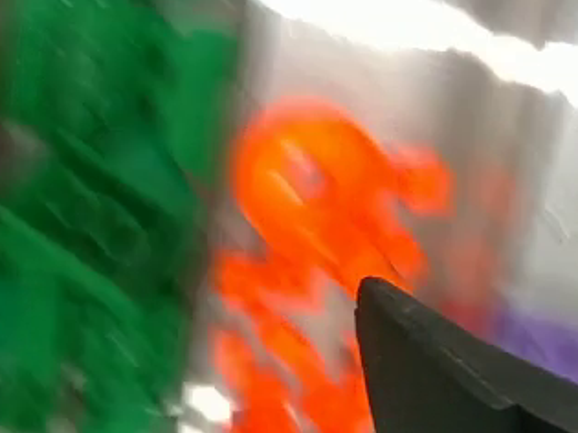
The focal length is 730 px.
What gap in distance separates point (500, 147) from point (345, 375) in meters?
0.096

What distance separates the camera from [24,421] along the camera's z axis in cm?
24.5

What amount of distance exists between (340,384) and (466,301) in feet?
0.175

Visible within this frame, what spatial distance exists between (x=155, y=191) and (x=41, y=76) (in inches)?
1.96

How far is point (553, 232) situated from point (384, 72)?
0.082 m

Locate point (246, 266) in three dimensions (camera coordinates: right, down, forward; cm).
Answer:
(-1.5, 1.7, 25.2)

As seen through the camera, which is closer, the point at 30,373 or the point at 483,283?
the point at 30,373

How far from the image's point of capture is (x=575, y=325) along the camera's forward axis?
263 millimetres

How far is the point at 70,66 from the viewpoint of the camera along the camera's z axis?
0.695 feet

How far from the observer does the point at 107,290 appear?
0.207m

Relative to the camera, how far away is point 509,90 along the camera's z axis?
0.836 ft

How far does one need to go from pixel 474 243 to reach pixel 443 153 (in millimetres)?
34

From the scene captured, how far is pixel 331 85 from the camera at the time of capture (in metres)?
0.249

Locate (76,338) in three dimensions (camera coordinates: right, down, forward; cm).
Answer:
(-6.7, 3.9, 22.4)

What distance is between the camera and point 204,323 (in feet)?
0.852

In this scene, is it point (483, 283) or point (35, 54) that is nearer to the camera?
point (35, 54)

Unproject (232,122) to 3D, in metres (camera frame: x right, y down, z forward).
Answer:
(-0.020, -0.032, 0.244)

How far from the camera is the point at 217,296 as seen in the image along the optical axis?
0.258 metres

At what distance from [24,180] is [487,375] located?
0.490 ft

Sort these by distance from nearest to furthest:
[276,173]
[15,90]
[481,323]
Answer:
[15,90], [276,173], [481,323]

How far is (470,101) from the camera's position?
10.02 inches

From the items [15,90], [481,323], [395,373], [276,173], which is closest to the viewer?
[395,373]

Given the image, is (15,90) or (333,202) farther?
(333,202)
